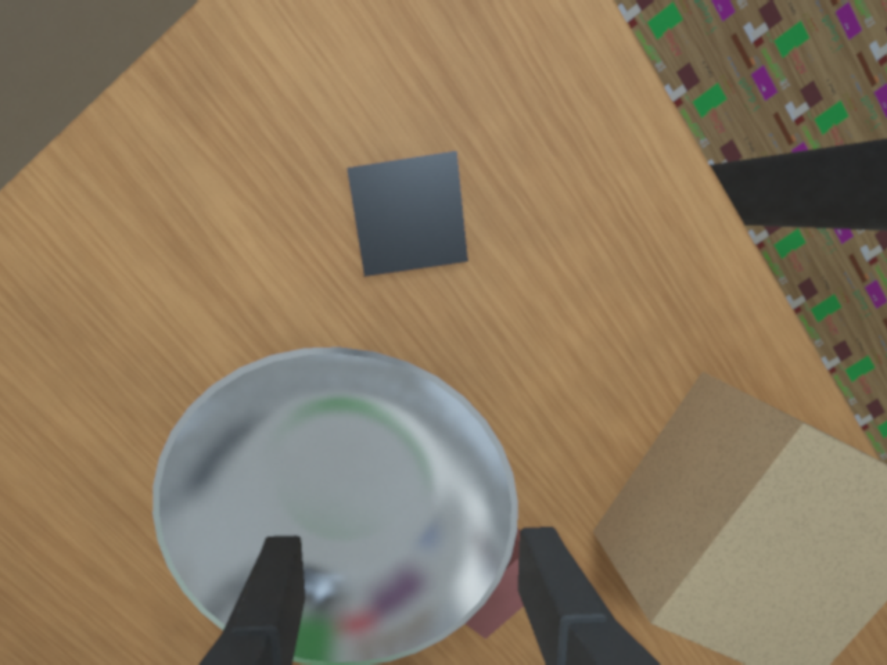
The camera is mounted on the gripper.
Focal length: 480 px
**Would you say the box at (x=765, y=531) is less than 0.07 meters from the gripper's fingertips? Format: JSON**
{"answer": false}

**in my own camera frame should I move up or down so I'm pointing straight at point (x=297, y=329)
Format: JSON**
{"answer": "up"}

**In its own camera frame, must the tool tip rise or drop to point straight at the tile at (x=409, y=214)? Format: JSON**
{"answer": "up"}

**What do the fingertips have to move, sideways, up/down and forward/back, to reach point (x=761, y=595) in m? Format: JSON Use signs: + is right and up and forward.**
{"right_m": 0.154, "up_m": -0.069, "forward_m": 0.064}

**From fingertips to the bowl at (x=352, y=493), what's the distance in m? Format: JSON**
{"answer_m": 0.142}

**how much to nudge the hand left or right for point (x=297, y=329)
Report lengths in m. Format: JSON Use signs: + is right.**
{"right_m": -0.050}

